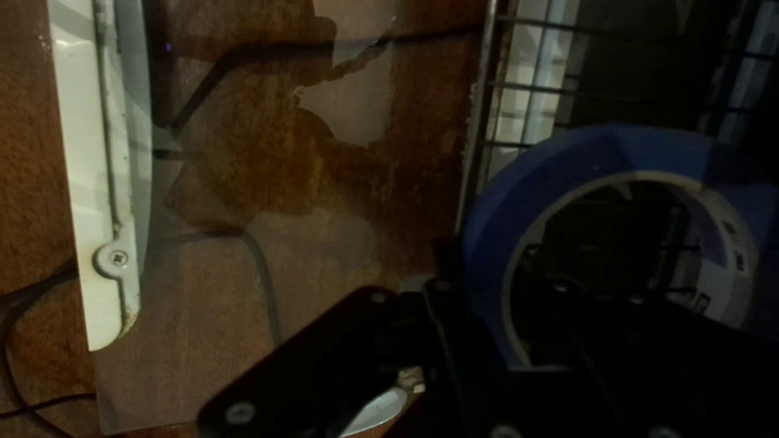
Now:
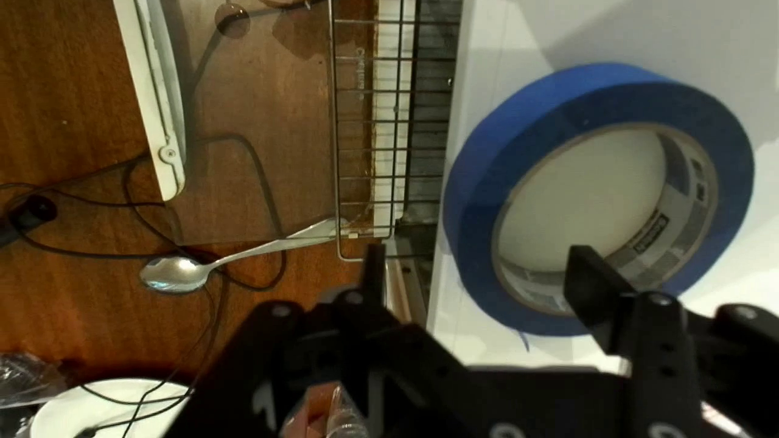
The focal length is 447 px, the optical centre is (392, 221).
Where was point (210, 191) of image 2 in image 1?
[181, 328]
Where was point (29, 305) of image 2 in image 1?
out of view
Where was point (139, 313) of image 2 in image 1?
out of view
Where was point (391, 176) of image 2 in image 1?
hidden
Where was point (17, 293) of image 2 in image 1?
out of view
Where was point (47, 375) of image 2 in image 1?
out of view
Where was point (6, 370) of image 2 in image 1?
out of view
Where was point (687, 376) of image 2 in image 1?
on the gripper
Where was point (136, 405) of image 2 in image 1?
out of view
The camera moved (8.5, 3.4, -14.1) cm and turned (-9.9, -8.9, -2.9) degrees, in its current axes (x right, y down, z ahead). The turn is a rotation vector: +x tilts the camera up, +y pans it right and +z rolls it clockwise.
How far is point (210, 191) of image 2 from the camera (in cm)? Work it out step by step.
Match in image 1: (181, 328)
Lens distortion: small
Without the rotation = (181, 328) rotated by (9.9, 8.9, 2.9) degrees = (262, 237)
Shift in x = 262 − 210 = 52 px
Pixels from centre = 262 − 392 = -130 px
Depth = (focal length × move right − pixels from centre × move ahead) / shift = (447 × 8.5 − (-130) × (-14.1)) / 52 = (3799.5 − 1833) / 52 = 1966.5 / 52 = 37.8 cm
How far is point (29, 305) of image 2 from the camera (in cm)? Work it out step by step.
Match in image 1: out of view, so can't triangulate
Depth by eye ≈ 42.2 cm
